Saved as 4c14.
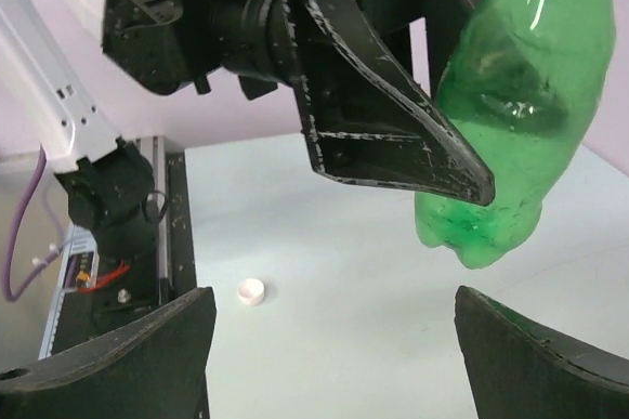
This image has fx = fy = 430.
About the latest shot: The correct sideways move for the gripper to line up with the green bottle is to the right.
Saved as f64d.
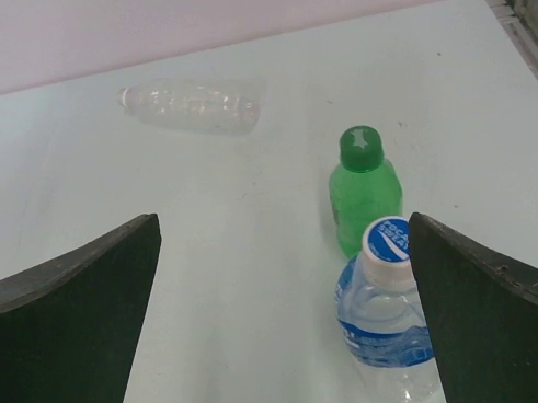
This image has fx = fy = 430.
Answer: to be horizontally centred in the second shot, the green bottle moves left.
